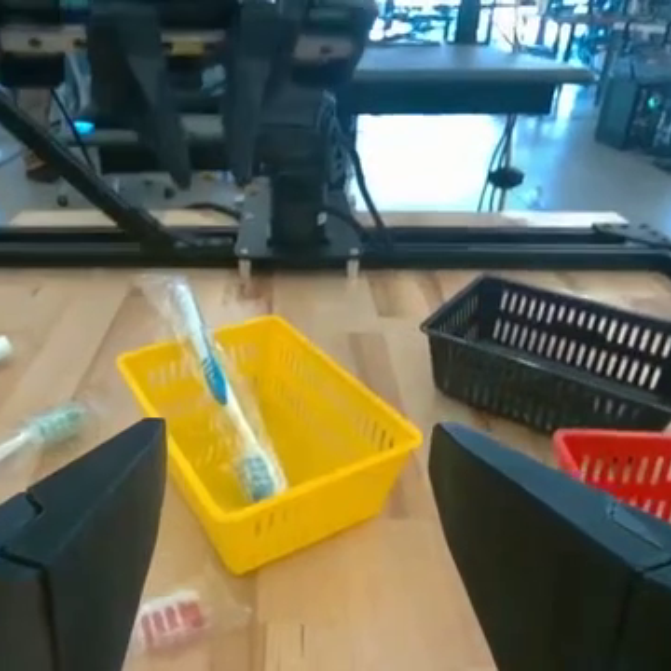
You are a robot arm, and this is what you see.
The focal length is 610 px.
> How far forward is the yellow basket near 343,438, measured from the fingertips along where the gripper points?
214 mm
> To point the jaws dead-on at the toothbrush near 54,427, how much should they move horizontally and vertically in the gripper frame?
Left: 137 mm, then down: 132 mm
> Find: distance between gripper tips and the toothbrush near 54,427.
309 mm
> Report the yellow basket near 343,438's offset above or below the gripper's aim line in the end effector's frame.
Down: 122 mm
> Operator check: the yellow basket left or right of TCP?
Right
